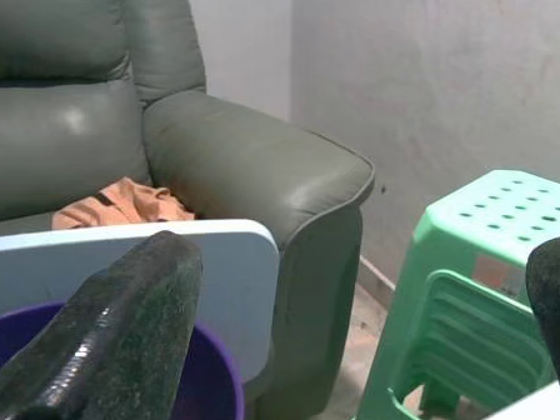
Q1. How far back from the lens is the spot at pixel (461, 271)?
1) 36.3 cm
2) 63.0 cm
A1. 2

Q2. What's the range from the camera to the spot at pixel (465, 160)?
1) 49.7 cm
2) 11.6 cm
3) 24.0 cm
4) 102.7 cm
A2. 4

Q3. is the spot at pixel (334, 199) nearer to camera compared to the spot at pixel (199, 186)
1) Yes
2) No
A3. 1

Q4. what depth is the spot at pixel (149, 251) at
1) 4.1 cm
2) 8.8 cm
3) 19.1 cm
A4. 2

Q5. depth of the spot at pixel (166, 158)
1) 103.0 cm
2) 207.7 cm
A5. 1

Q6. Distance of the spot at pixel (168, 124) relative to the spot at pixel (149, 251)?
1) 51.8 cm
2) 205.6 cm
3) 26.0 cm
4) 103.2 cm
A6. 4

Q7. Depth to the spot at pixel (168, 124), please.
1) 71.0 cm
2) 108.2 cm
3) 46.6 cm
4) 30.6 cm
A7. 2

